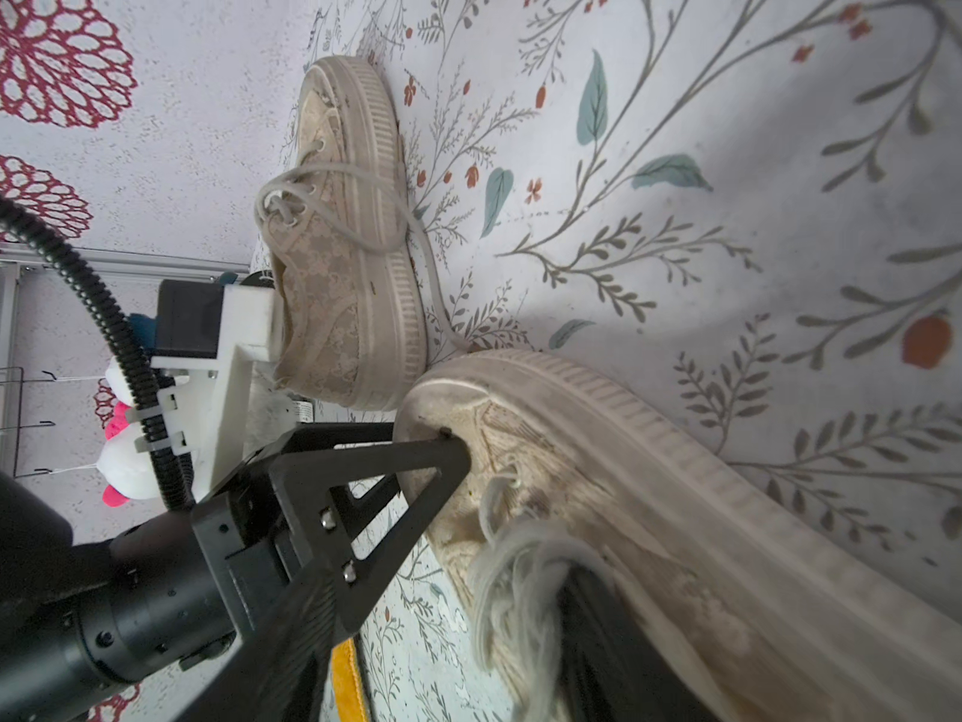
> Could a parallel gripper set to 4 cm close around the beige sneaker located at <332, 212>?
no
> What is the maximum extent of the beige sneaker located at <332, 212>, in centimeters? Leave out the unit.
23.2
